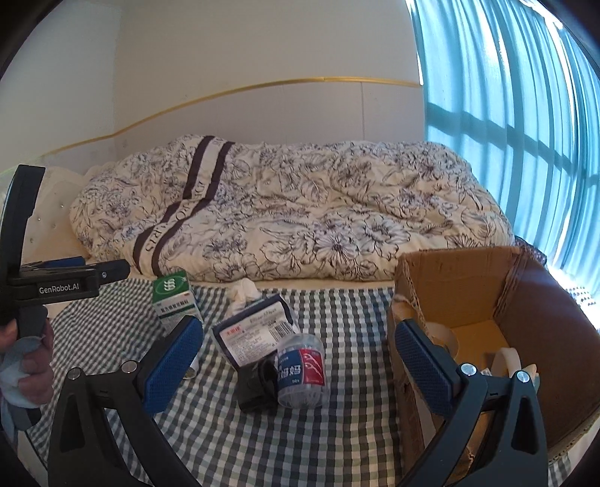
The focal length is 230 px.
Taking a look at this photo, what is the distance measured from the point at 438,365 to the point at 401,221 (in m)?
0.48

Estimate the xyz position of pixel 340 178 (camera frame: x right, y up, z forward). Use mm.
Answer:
(124, 223, 674)

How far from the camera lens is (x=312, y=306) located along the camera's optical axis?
1.332ft

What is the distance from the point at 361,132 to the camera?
3.342 ft

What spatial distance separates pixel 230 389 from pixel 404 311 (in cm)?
25.0

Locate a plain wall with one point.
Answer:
(263, 38)

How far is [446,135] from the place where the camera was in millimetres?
988

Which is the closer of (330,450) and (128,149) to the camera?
(330,450)

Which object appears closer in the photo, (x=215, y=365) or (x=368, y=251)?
(x=215, y=365)

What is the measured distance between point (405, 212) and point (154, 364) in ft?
1.82

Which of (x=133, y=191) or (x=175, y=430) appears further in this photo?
(x=133, y=191)

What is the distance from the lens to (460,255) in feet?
0.79

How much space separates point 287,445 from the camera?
0.645 feet

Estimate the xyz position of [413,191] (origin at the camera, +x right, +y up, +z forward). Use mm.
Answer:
(304, 160, 552)

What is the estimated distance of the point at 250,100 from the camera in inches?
39.62

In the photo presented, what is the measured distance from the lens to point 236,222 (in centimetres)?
63.8

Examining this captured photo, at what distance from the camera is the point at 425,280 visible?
261mm

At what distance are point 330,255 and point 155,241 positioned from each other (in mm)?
490
